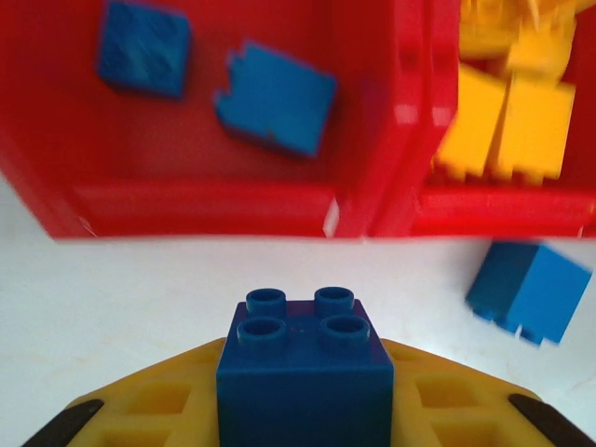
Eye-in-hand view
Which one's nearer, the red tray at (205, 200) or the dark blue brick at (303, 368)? dark blue brick
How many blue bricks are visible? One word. Four
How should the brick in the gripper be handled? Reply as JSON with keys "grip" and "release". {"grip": "hold firmly by two opposite sides", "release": "lower it gently before opening the fingers"}
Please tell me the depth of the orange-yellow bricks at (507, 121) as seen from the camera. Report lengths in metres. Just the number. 0.16
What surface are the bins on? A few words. A plain white surface
